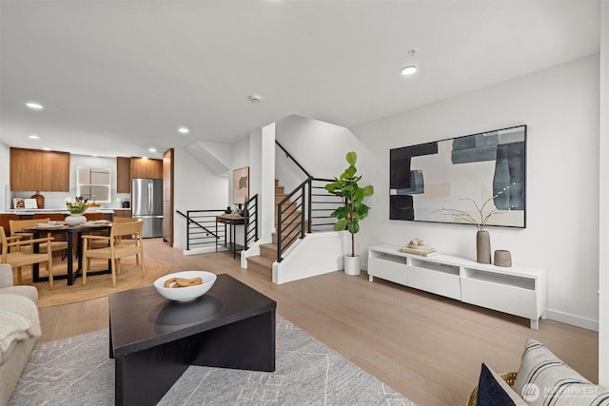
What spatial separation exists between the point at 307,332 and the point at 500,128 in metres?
2.93

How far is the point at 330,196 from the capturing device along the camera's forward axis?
5.20 m

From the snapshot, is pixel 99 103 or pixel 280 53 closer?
pixel 280 53

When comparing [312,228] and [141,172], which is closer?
[312,228]

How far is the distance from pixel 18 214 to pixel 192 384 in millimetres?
6965

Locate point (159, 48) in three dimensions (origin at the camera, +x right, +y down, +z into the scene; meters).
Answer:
(-1.25, -1.34, 2.30)

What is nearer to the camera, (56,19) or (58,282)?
(56,19)

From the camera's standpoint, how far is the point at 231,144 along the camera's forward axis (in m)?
6.58

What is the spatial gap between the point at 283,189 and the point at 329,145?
174 centimetres

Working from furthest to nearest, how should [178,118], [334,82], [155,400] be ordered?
[178,118]
[334,82]
[155,400]

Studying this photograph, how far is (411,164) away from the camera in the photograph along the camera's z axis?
3.75 meters

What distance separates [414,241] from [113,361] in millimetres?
3272

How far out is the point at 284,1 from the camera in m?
1.76

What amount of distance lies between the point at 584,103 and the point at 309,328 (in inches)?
127

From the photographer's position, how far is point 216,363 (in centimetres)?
187

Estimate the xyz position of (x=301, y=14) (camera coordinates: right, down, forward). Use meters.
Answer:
(-0.02, -1.33, 1.88)

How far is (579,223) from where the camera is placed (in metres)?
2.46

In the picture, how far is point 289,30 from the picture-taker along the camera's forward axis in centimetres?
206

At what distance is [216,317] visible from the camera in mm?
1494

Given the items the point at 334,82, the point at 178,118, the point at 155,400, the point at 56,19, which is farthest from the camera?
the point at 178,118

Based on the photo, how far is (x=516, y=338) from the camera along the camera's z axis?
223 cm

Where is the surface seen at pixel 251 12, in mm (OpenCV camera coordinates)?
(-370, -1334, 1872)

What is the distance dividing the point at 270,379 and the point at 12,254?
12.3ft
